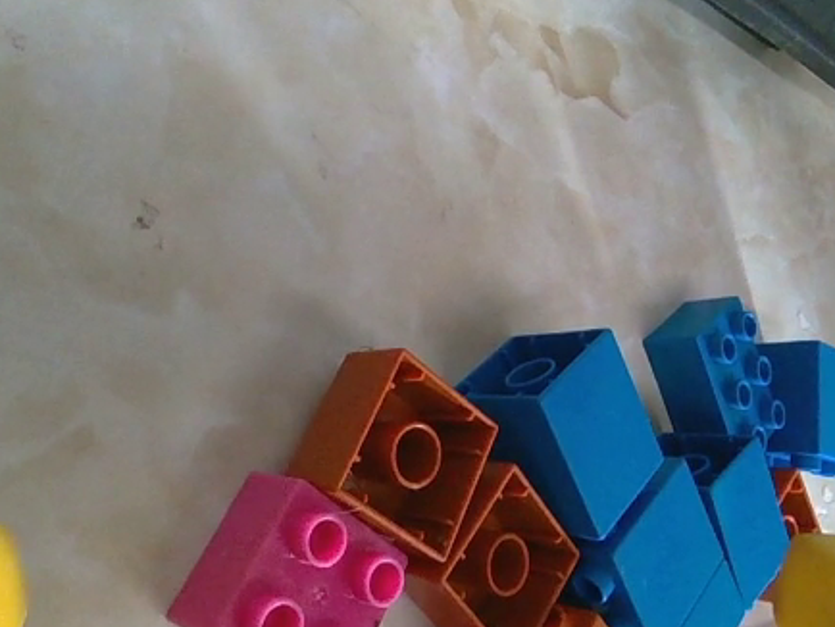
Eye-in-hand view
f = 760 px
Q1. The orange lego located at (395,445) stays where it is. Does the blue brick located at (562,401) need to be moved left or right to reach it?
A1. left

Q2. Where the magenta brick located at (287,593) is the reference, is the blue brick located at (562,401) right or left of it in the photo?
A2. right

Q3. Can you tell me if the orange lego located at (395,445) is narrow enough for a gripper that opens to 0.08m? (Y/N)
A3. Y

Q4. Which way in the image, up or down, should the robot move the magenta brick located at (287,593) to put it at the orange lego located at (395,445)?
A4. up

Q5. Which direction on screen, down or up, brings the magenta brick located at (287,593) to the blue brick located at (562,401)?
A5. up

